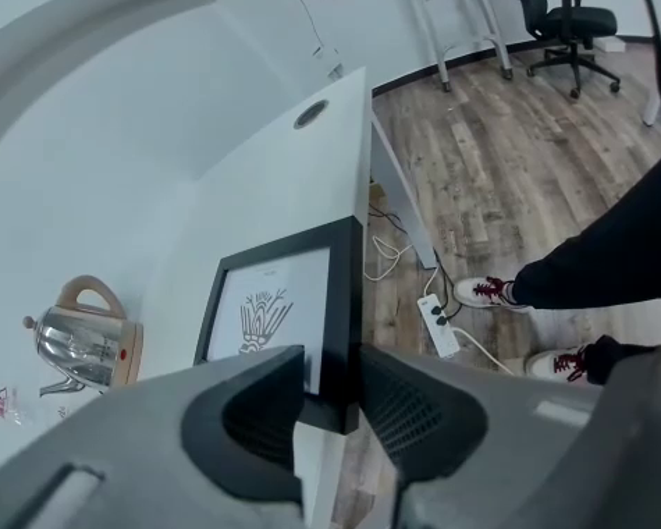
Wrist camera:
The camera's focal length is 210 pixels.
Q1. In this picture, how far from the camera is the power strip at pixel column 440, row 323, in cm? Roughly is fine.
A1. 69 cm

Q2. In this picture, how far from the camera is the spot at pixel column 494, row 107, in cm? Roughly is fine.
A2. 91 cm

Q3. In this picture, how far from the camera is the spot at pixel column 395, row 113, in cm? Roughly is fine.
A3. 139 cm

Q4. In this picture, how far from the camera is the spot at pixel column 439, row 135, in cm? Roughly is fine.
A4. 108 cm

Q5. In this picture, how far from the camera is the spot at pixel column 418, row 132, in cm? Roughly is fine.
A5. 118 cm

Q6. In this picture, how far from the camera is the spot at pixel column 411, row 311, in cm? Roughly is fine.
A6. 78 cm

